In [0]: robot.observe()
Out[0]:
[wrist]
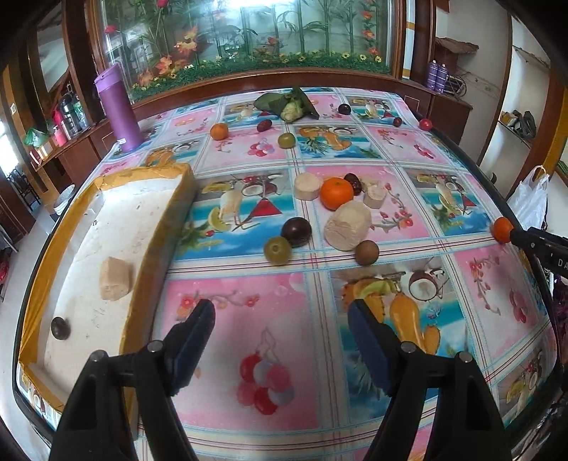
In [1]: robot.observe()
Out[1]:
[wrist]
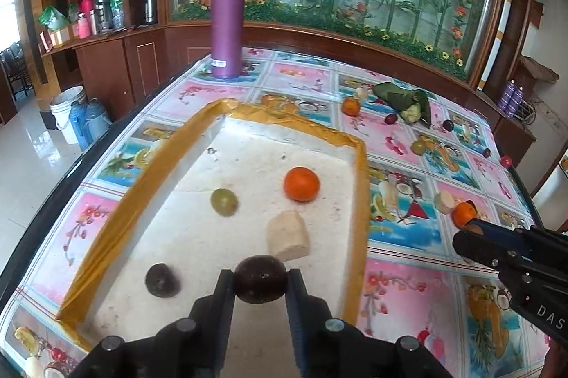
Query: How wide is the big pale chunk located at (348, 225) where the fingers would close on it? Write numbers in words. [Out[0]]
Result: three centimetres
